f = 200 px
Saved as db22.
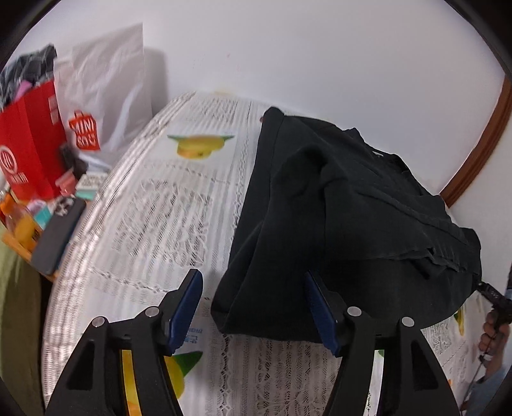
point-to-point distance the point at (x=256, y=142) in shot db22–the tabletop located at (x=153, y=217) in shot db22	16.7 cm
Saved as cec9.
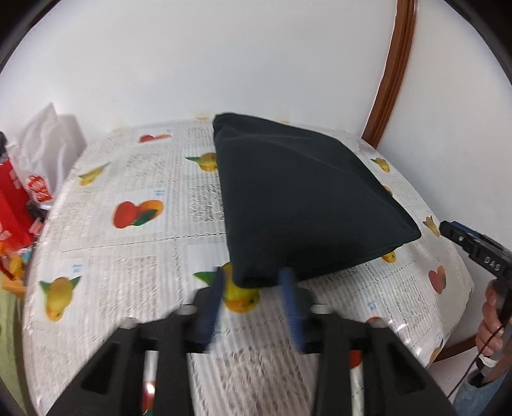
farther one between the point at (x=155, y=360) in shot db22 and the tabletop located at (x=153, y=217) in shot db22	The tabletop located at (x=153, y=217) in shot db22
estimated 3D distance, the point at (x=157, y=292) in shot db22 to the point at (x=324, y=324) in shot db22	10.3 cm
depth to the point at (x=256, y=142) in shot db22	24.7 cm
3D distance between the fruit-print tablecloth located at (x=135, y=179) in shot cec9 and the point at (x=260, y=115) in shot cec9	35.6 cm
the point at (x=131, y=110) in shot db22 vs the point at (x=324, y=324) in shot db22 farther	The point at (x=131, y=110) in shot db22
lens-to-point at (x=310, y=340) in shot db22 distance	10.9 cm
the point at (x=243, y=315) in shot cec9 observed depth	18.3 cm
